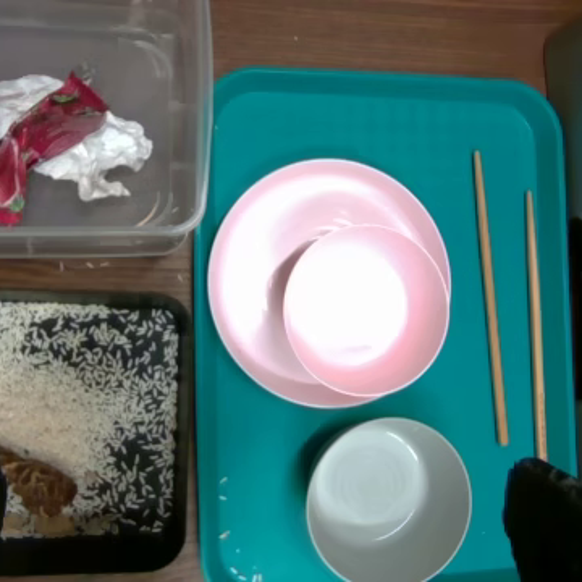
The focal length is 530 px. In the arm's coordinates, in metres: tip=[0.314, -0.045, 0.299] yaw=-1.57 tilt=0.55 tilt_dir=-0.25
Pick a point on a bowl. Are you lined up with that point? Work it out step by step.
Bowl: pixel (390, 485)
Going straight down, the gripper lands at: (193, 365)
Error right in the image ≈ 0.155 m
Error up in the image ≈ -0.093 m
Image right, in the arm's axes = (cos(yaw), sin(yaw)) = (cos(-1.57), sin(-1.57)) = (0.001, -1.000)
Image up, in the arm's axes = (-sin(yaw), cos(yaw)) = (1.000, 0.001)
Move = error right · image right + error up · image up = 0.155 · (0.001, -1.000) + (-0.093) · (1.000, 0.001) = (-0.093, -0.155) m
New position = tip + move = (0.314, -0.045) + (-0.093, -0.155) = (0.221, -0.200) m
Distance to move = √((-0.093)² + (-0.155)²) = 0.181 m
Lined up (within 0.02 m)? 0.181 ≥ 0.02, so no
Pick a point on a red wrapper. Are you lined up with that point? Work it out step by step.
Red wrapper: pixel (63, 118)
Going straight down, the gripper lands at: (193, 365)
Error right in the image ≈ -0.085 m
Error up in the image ≈ 0.154 m
Image right, in the arm's axes = (cos(yaw), sin(yaw)) = (cos(-1.57), sin(-1.57)) = (0.001, -1.000)
Image up, in the arm's axes = (-sin(yaw), cos(yaw)) = (1.000, 0.001)
Move = error right · image right + error up · image up = -0.085 · (0.001, -1.000) + 0.154 · (1.000, 0.001) = (0.154, 0.085) m
New position = tip + move = (0.314, -0.045) + (0.154, 0.085) = (0.468, 0.040) m
Distance to move = √(0.154² + 0.085²) = 0.176 m
Lined up (within 0.02 m)? 0.176 ≥ 0.02, so no
